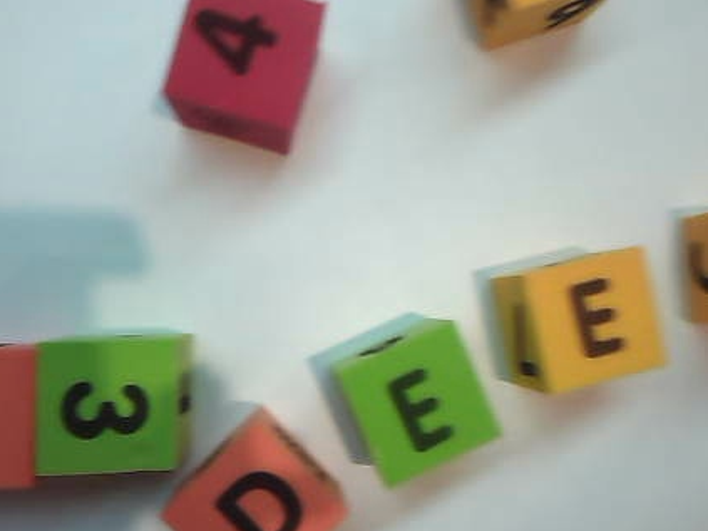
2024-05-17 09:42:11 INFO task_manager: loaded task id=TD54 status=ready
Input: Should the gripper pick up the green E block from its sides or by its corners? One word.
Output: Sides
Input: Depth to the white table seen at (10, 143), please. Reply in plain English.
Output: Around 33.1 cm.
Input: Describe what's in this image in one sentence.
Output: Several colorful blocks marked with letters and numbers are scattered on a white surface.
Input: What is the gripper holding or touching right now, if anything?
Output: Nothing visible
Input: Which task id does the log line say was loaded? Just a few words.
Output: Task id TD54
